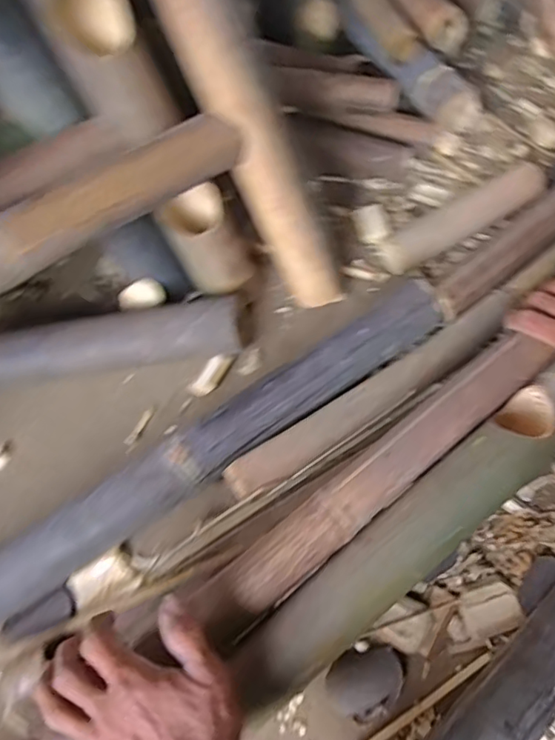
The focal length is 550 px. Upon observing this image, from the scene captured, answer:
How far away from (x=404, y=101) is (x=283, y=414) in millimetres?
556

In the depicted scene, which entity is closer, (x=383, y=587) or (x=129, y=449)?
(x=383, y=587)

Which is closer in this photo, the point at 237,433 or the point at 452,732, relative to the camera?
the point at 452,732

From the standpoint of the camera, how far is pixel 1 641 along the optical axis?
577 millimetres

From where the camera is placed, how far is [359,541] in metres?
0.49

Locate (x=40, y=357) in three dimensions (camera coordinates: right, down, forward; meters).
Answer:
(-0.277, -0.013, 0.730)

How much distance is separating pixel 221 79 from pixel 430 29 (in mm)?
405

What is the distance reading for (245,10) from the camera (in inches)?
21.37

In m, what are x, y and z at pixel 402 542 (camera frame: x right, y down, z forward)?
(0.115, 0.157, 0.484)

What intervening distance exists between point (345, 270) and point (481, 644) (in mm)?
482

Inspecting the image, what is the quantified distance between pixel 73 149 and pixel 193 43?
159 mm

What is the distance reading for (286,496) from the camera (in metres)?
0.59

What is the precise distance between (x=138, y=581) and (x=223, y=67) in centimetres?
50.8

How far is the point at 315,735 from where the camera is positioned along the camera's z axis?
0.49 meters

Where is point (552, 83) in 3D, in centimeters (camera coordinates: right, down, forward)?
(45.8, -47.5, 86.1)

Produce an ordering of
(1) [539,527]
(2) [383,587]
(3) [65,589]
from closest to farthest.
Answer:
1. (2) [383,587]
2. (1) [539,527]
3. (3) [65,589]

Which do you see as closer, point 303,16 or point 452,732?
point 452,732

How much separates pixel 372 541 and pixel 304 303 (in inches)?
13.45

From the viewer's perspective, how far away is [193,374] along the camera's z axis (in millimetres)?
714

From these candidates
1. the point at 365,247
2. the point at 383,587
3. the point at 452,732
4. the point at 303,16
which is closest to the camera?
the point at 452,732

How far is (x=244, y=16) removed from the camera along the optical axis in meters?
0.54

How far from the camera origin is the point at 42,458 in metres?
0.71

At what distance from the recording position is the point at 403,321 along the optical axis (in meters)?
0.62
